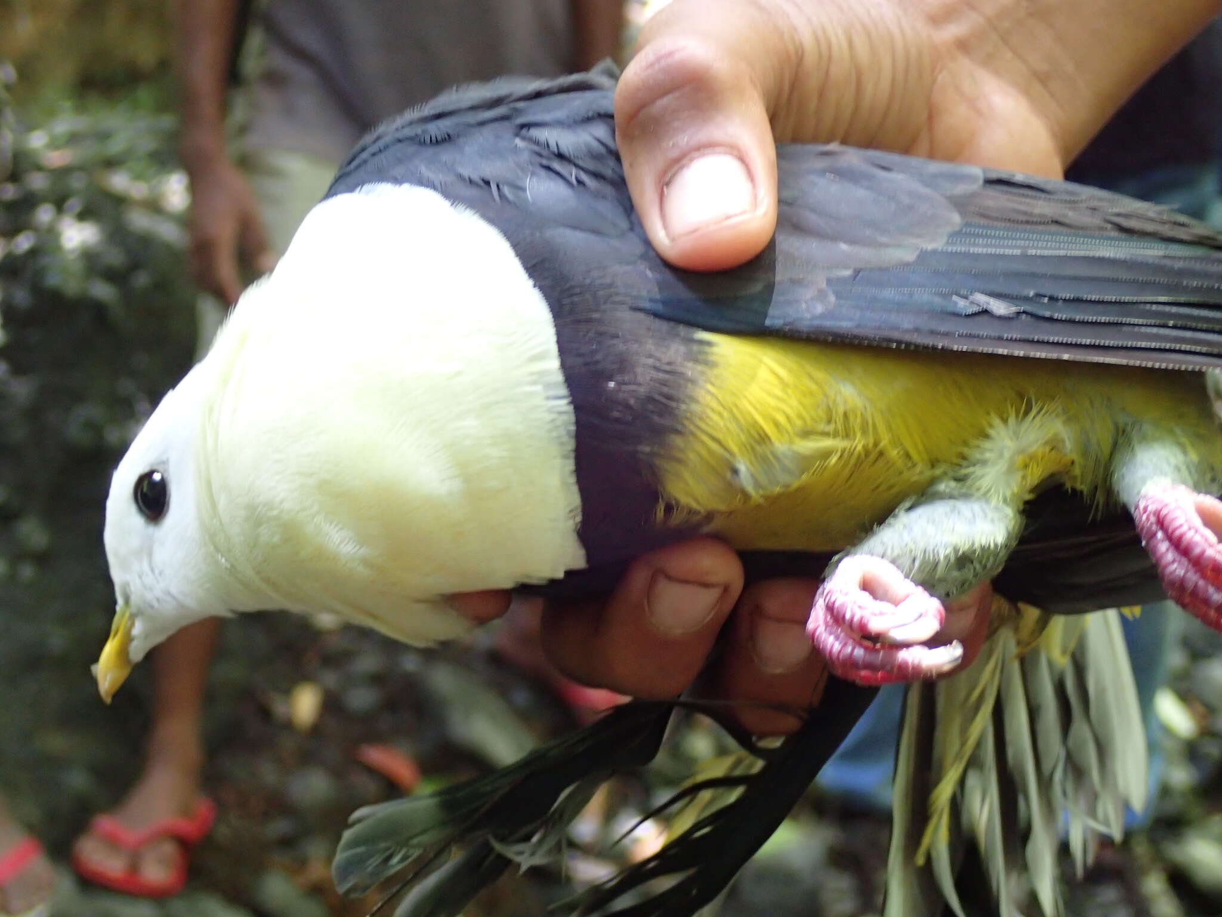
Judging by the image, how wide do you think the red flip flop at (142, 839) is?
=> approximately 0.10 m
Tell me how far into the scene the red flip flop at (142, 839) sits, measured from the camera.
=> approximately 1.68 m
